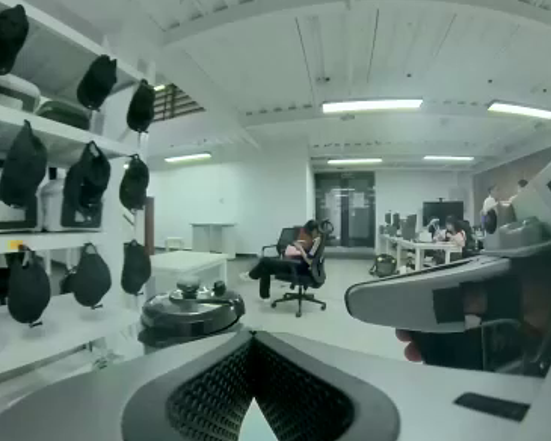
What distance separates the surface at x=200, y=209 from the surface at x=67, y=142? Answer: 4.33 m
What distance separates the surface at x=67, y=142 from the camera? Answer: 0.70 m
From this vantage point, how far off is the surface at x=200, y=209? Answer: 4.95 m
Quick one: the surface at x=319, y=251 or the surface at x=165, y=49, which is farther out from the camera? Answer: the surface at x=319, y=251
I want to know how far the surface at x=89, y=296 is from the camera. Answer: 0.72 m
